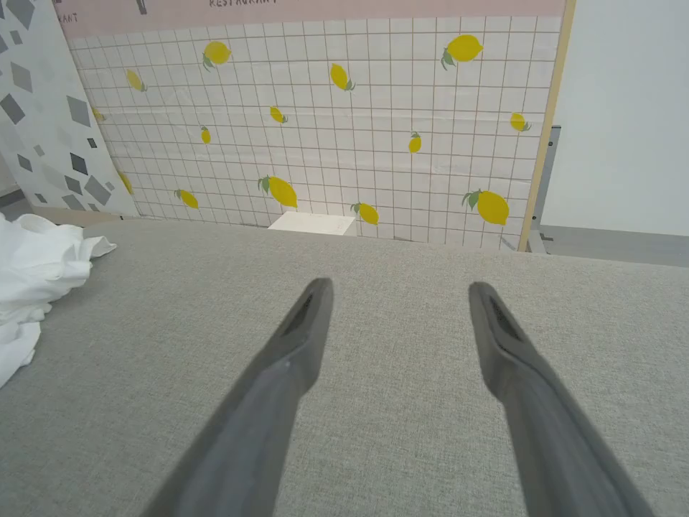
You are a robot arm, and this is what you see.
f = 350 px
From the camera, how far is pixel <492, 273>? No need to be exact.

Around 37 cm

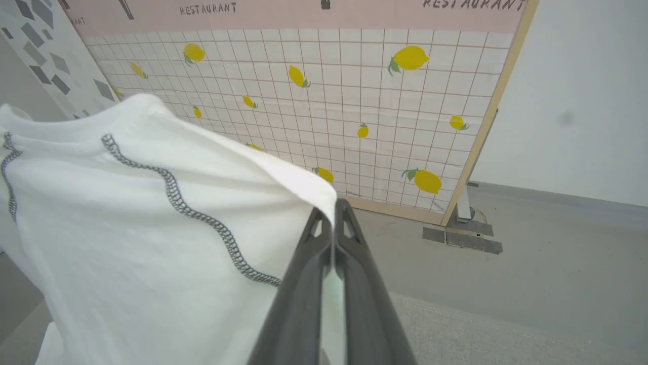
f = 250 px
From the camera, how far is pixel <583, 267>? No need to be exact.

Around 71 cm

